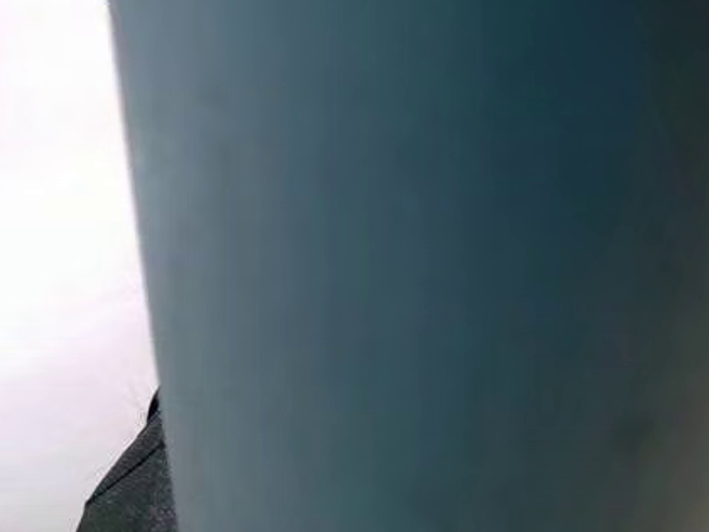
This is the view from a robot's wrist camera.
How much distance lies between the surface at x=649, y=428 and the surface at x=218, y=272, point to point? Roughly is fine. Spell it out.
three centimetres
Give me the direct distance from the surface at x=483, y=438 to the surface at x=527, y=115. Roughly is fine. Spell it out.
two centimetres
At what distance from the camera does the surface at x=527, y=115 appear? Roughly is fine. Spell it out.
four centimetres
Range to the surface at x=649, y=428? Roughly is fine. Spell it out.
five centimetres
